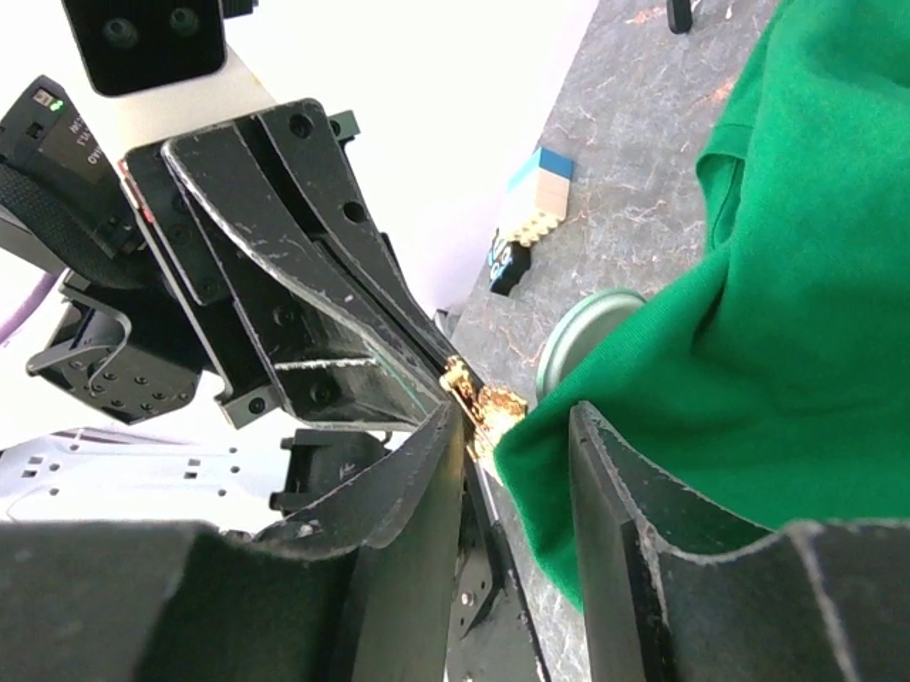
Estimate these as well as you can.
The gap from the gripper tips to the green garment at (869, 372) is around 9.7 centimetres.
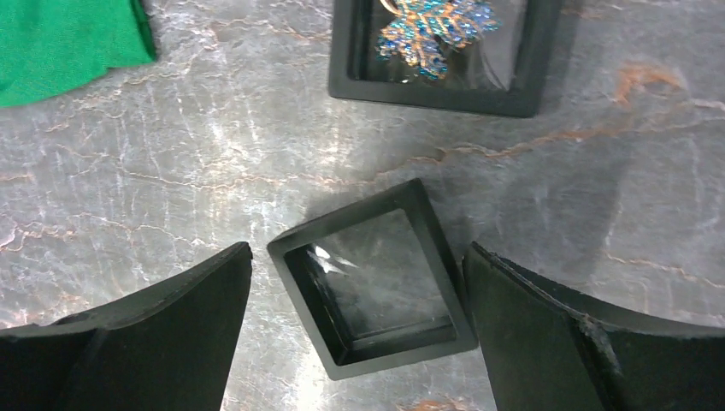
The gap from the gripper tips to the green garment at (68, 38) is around 18.0 centimetres.
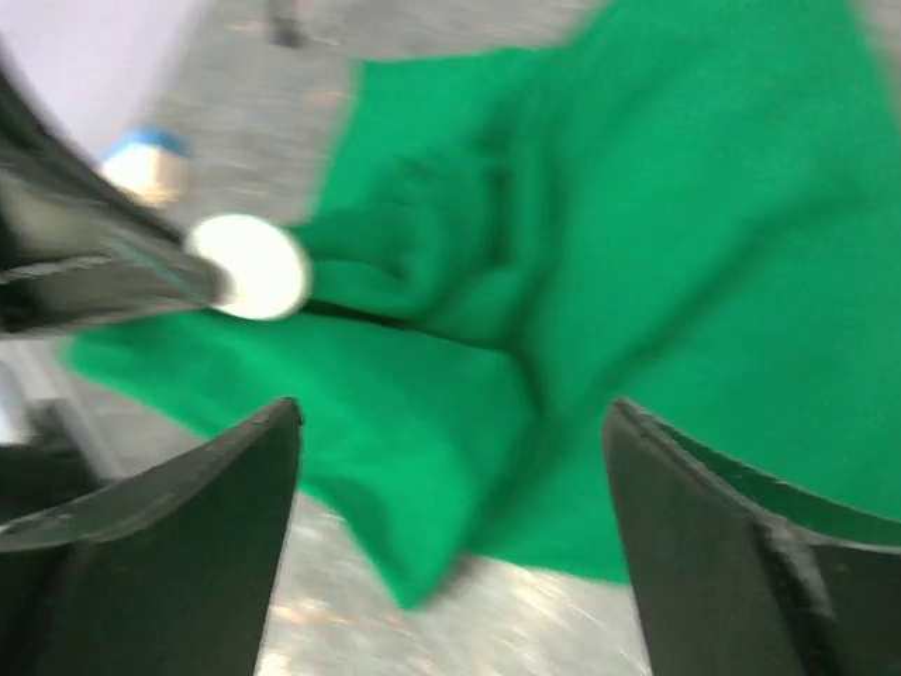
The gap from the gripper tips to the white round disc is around 11.2 centimetres.
